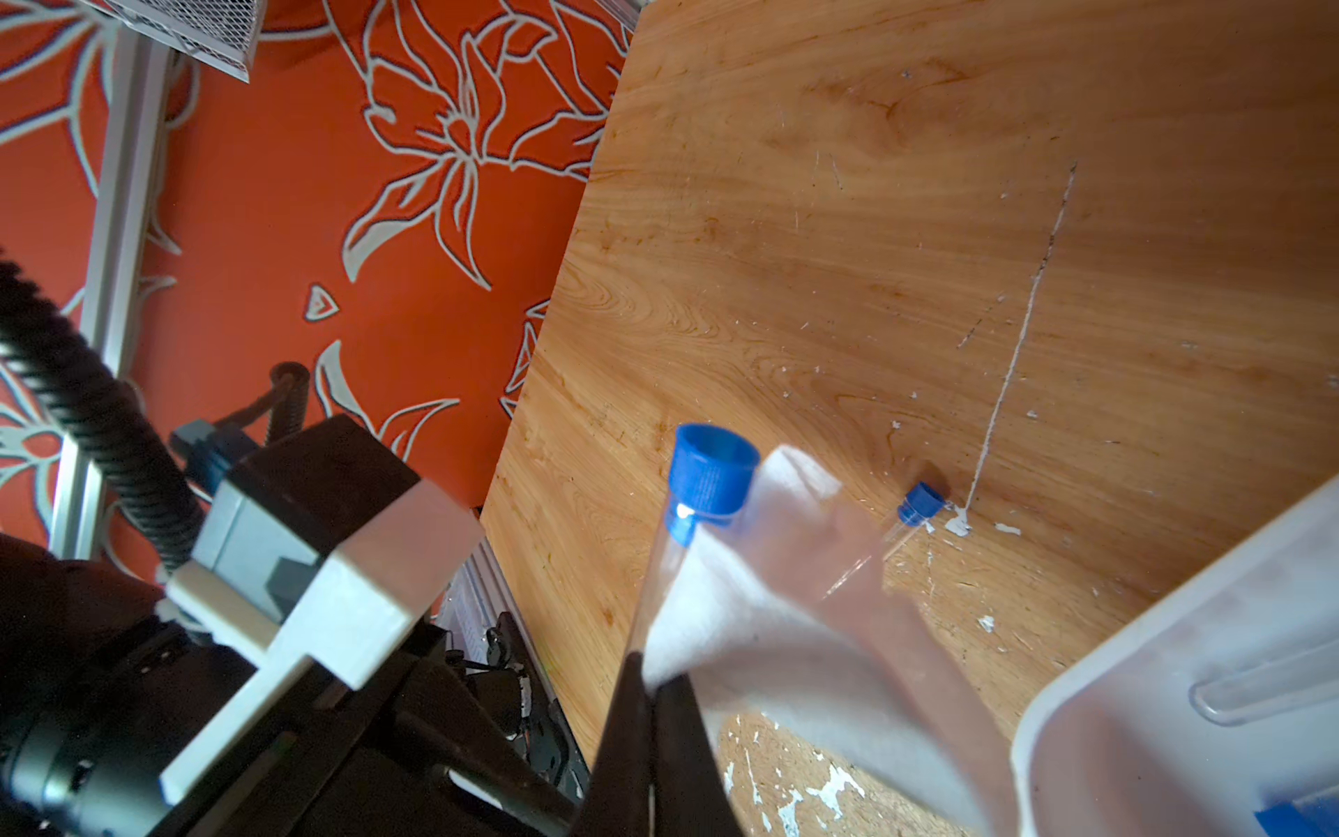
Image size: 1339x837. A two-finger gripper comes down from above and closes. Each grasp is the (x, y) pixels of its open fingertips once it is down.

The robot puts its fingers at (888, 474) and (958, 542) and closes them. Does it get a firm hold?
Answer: Yes

